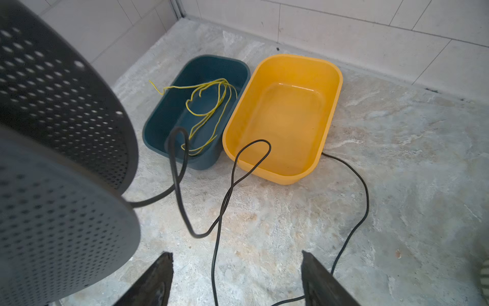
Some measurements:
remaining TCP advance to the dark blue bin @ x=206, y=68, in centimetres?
Roughly 41.2 cm.
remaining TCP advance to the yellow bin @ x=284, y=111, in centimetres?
Roughly 32.2 cm.
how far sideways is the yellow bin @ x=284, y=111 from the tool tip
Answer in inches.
Right by 4.4 in.
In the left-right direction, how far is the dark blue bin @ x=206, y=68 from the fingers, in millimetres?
Left by 66 mm.
